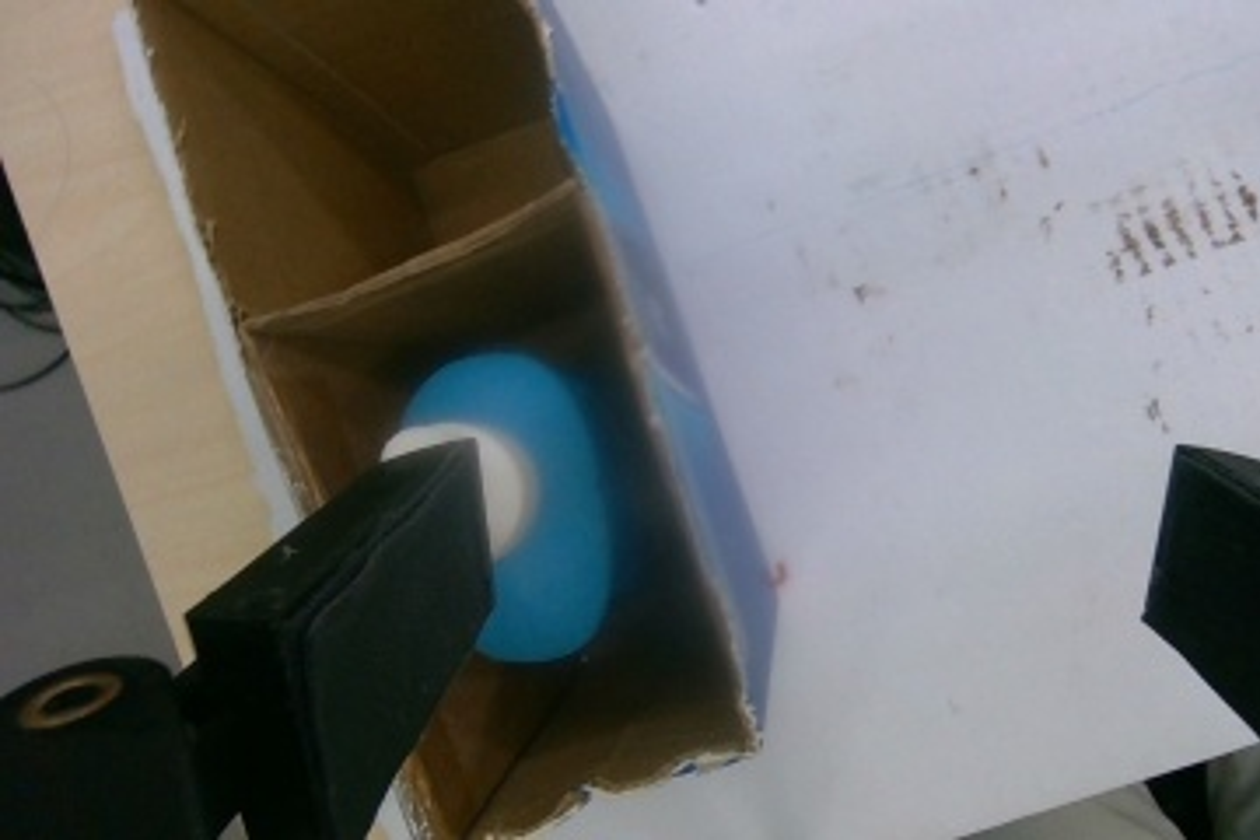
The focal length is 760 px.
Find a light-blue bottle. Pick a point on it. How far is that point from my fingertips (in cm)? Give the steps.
Where the fingertips would meet: at (807, 471), depth ≈ 11.4 cm
Light-blue bottle: at (537, 509), depth ≈ 17.6 cm
Ahead = object depth - fingertip depth = 17.6 - 11.4 = 6.2 cm
Right of the fingertips ≈ -5.7 cm
Down from the fingertips ≈ 1.3 cm
Straight-line distance = sqrt(ahead^2 + right^2 + down^2) = sqrt(6.2^2 + (-5.7)^2 + 1.3^2) = 8.5 cm
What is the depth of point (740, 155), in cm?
35.2
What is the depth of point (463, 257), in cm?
19.8
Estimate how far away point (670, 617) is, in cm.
33.8
